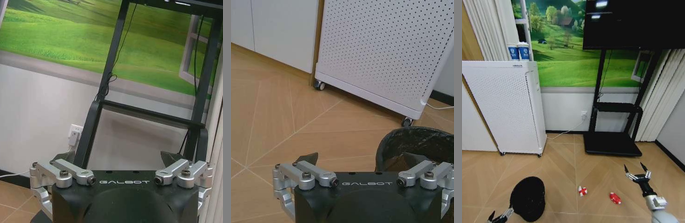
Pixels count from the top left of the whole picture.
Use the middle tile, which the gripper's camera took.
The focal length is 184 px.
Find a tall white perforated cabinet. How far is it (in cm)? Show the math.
Position in the image: (388, 51)
Edges: (323, 12), (444, 65)
Span in pixels = sqrt((444 - 323)**2 + (65 - 12)**2) = 132 px
Physical span ~ 54.3 cm
Depth = focal length * physical span / span in pixels = 184 * 54.3 / 132 = 75.7 cm
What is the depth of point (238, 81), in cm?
87.8
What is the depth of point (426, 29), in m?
0.641
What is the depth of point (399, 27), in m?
0.677
